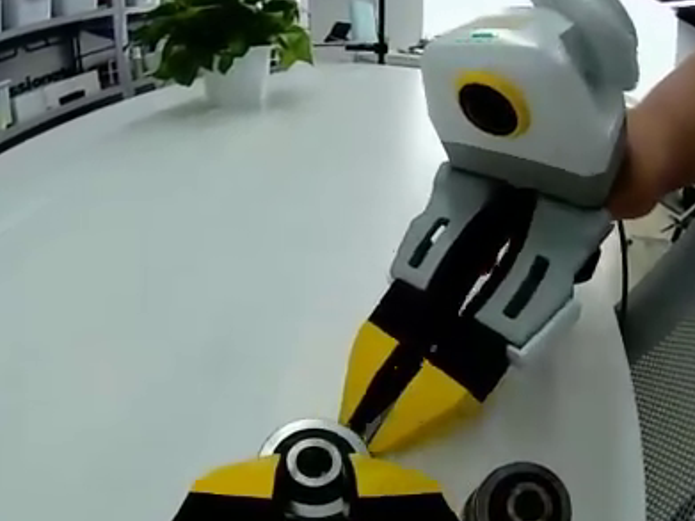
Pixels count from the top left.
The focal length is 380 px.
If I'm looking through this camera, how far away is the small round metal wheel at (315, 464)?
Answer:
I'd say 121 mm.
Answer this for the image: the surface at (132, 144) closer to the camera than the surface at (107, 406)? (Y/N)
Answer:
N
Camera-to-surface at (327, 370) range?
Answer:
Approximately 179 mm.
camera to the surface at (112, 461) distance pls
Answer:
125 mm.
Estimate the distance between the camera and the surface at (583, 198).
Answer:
It's about 119 mm away.
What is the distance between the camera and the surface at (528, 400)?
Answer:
It's about 165 mm away.
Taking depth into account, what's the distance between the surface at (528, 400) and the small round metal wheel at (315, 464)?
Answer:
Close to 113 mm.
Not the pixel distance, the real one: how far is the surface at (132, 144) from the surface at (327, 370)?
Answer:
Best guess: 531 mm.
